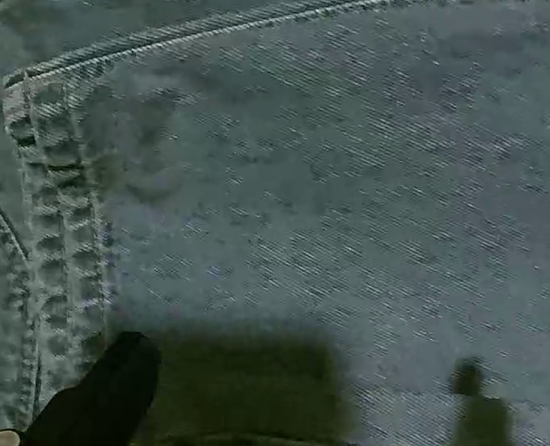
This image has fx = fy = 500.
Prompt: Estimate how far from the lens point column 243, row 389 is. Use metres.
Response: 0.141 m

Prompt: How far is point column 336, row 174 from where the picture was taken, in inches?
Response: 5.6 in

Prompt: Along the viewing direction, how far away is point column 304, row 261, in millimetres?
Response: 142 mm

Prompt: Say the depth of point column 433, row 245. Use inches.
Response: 5.4 in

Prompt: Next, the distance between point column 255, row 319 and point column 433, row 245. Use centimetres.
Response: 5.5 cm

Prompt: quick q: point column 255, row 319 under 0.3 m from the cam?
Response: yes

